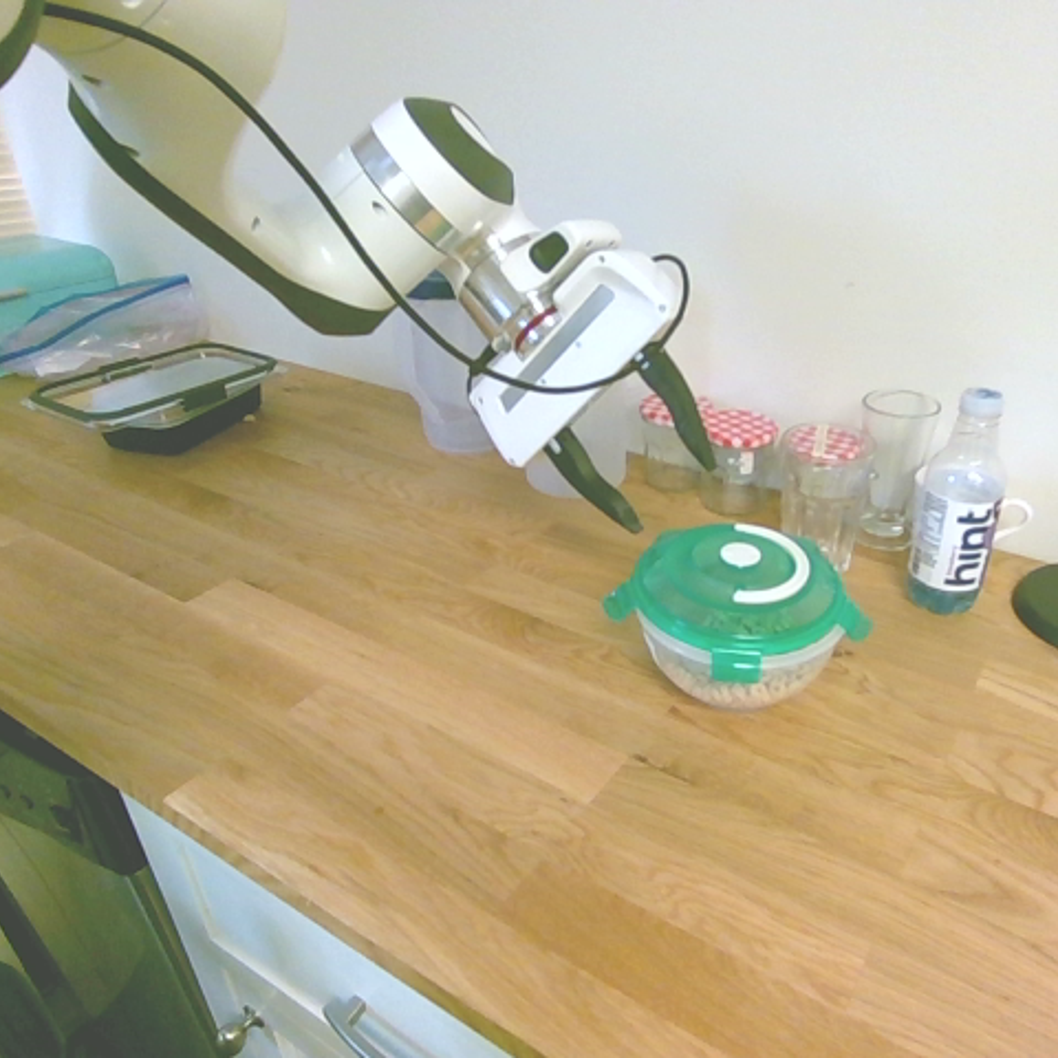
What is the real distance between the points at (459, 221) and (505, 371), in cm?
13.3
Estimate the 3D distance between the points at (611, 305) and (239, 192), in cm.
24.8
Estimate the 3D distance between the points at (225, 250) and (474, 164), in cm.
16.7
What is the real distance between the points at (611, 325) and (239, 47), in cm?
30.0
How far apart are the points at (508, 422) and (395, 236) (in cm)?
17.6
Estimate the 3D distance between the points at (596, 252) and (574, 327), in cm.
6.1
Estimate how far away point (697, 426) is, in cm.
64.2
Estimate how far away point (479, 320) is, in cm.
66.1
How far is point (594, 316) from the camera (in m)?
0.636
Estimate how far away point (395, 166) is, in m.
0.555
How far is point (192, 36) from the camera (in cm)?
36.3
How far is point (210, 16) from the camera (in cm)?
36.2
